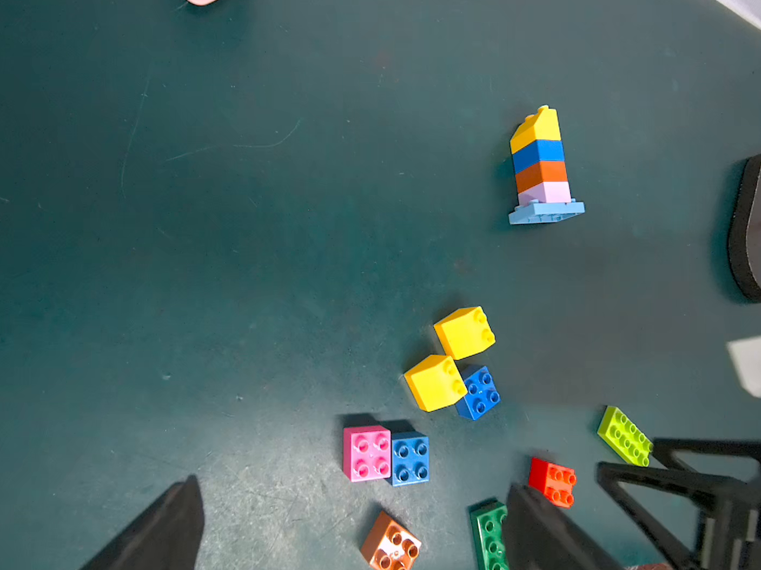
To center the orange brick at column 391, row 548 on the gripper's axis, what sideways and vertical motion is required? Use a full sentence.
The alignment correction needed for the orange brick at column 391, row 548 in the tool frame is 0.026 m to the right and 0.179 m down.

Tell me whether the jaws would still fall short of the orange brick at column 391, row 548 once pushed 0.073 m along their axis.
Yep

